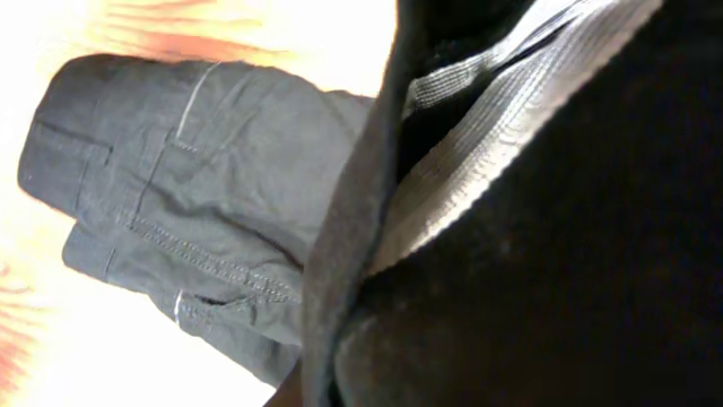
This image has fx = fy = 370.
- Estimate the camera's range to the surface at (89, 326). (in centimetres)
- 29.7 cm
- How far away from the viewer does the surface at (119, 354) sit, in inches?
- 11.4 in
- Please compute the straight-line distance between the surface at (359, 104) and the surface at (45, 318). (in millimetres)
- 318 mm
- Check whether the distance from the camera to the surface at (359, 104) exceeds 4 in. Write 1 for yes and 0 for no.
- 1
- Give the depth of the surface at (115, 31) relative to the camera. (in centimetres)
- 30.0 cm
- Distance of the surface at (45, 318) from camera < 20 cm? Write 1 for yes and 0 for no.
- 0
